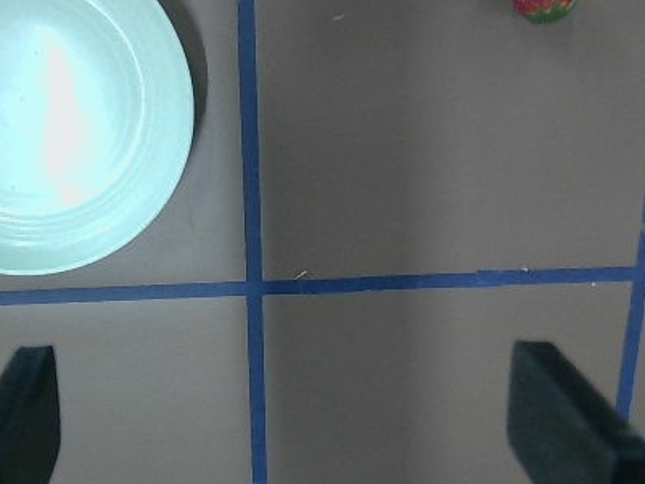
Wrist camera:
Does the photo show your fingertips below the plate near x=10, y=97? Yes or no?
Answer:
Yes.
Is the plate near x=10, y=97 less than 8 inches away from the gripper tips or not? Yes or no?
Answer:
No.
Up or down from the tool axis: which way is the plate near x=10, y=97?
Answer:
Up.
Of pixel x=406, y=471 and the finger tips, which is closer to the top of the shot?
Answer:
The finger tips.
